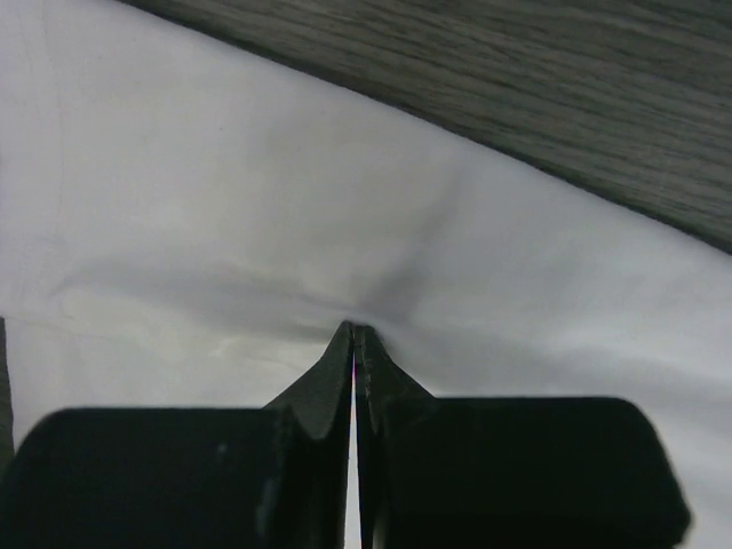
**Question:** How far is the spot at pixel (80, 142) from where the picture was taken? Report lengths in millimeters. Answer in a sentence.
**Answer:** In this image, the depth of the spot at pixel (80, 142) is roughly 138 millimeters.

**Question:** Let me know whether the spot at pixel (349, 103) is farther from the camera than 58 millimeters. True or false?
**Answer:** true

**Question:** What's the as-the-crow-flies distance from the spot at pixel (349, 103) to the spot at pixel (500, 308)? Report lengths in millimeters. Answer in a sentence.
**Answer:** The distance of the spot at pixel (349, 103) from the spot at pixel (500, 308) is about 74 millimeters.

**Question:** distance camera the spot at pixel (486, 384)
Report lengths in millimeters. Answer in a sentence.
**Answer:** Measured from the camera, the spot at pixel (486, 384) is 149 millimeters away.

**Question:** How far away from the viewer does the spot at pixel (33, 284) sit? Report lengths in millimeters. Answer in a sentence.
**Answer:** The spot at pixel (33, 284) has a depth from the camera of 161 millimeters.

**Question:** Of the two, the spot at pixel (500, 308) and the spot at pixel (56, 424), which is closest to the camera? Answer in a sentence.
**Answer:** Comparing how far the spot at pixel (500, 308) and the spot at pixel (56, 424) are from the camera, the nearer is the spot at pixel (56, 424).

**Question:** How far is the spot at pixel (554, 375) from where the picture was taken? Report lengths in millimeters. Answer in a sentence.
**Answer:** The distance from the camera to the spot at pixel (554, 375) is 143 millimeters.

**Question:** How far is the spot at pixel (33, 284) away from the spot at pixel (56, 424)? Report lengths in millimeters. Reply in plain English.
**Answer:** Straight-line distance, the spot at pixel (33, 284) to the spot at pixel (56, 424): 161 millimeters.

